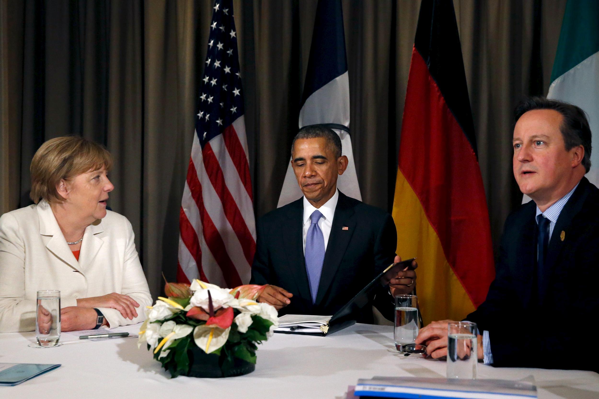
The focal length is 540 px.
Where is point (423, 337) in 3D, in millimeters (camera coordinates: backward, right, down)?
(-1725, 394, 438)

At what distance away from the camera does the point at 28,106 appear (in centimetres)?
398

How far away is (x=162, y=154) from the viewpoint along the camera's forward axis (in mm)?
4039

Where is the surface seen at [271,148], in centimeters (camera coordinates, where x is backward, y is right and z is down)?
(-387, -20, -36)

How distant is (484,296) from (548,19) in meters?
1.90

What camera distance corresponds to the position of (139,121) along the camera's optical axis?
4.09 metres

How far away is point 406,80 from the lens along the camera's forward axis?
3756 mm

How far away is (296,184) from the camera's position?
3.51m

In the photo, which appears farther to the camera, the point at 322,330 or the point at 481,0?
the point at 481,0

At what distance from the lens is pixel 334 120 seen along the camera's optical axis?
348 cm

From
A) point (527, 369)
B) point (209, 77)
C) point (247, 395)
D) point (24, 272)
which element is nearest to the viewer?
point (247, 395)

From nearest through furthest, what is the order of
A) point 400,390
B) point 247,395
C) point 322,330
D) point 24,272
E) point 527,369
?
1. point 400,390
2. point 247,395
3. point 527,369
4. point 322,330
5. point 24,272

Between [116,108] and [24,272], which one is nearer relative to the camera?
[24,272]

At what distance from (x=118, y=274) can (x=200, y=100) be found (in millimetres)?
1410

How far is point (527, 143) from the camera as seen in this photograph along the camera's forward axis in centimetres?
208

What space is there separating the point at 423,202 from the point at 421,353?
1616 mm

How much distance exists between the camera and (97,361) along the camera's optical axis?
5.43 feet

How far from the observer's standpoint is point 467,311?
321 cm

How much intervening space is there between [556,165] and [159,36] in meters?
3.01

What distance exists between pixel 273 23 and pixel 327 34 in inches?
24.1

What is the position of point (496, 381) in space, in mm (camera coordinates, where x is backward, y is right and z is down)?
(-1229, 447, 414)

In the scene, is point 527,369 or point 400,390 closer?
point 400,390

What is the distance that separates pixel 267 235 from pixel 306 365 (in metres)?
1.35
